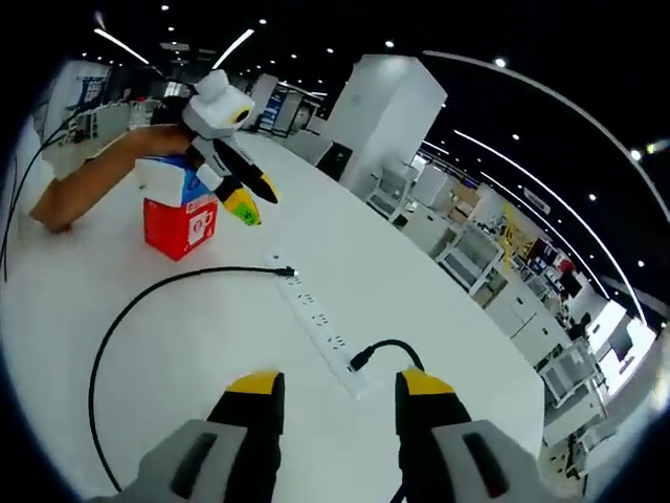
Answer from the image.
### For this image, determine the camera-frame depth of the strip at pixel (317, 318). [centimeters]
32.2

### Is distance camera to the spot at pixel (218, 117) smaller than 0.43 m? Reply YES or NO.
YES.

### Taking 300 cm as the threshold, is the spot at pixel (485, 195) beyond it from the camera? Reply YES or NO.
YES.

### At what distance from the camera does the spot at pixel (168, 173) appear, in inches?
7.4

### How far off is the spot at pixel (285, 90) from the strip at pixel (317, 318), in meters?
6.775

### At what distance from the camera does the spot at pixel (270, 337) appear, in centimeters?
25.9

